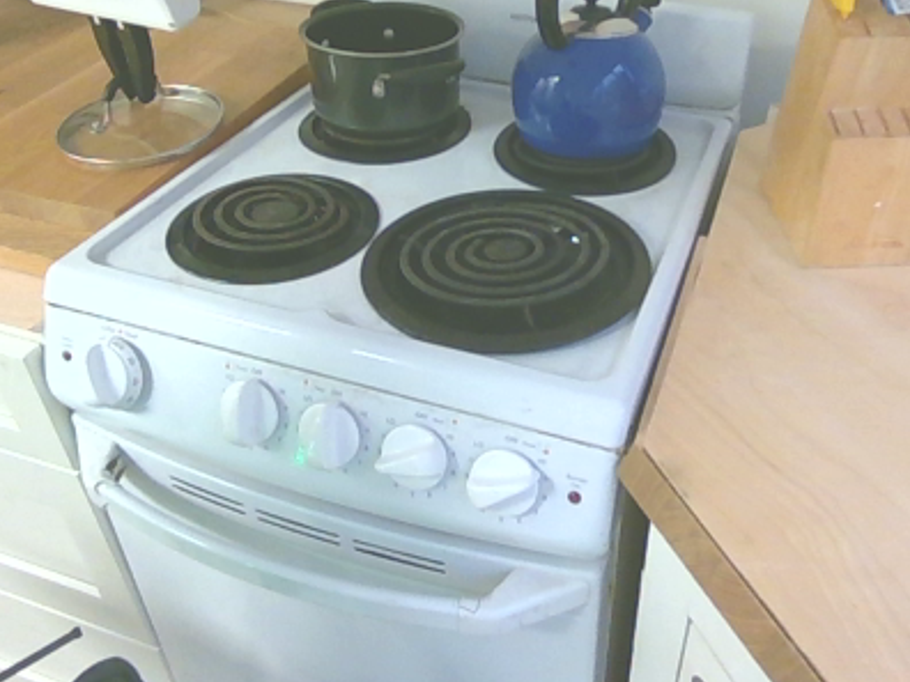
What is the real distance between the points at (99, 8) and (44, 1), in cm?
7.7
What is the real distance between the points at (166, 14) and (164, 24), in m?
0.014
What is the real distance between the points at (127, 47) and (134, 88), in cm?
4.9
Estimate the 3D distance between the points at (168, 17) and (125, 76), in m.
0.132
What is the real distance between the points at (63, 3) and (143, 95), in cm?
11.0
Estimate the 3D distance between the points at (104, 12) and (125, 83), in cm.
8.4
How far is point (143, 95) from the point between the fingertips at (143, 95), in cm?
1.8
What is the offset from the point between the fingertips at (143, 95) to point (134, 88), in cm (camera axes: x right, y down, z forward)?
-0.1, -0.4, -2.0
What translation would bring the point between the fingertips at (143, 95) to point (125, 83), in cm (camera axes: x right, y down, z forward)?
-1.2, -0.9, -1.7
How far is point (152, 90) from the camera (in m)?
0.922
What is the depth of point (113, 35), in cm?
88.5
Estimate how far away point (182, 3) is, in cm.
81.6
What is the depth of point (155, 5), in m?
0.812
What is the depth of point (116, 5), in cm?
83.6
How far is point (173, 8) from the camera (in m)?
0.808
